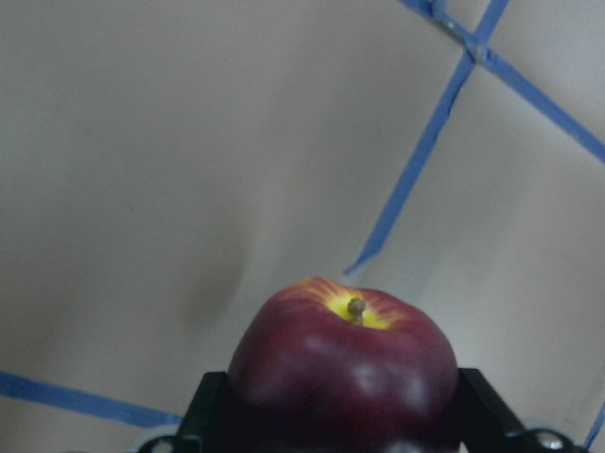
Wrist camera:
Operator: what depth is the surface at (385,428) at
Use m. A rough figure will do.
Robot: 0.14 m.
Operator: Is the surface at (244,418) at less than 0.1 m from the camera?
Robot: No.
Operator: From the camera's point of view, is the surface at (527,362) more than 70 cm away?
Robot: No.
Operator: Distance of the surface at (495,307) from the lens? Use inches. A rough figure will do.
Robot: 11 in.
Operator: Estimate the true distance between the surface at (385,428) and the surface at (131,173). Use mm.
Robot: 140 mm.
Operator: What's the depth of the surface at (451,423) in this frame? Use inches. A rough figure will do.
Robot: 6 in.
